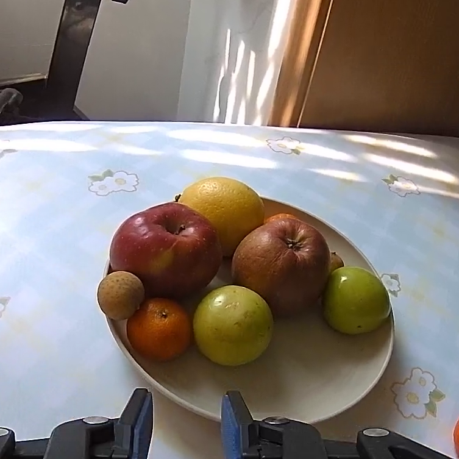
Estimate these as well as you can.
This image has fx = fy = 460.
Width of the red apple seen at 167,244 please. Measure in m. Just about 0.06 metres.
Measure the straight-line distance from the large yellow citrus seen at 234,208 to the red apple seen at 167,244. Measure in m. Close to 0.07 metres.
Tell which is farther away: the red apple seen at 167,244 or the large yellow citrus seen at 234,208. The large yellow citrus is deeper.
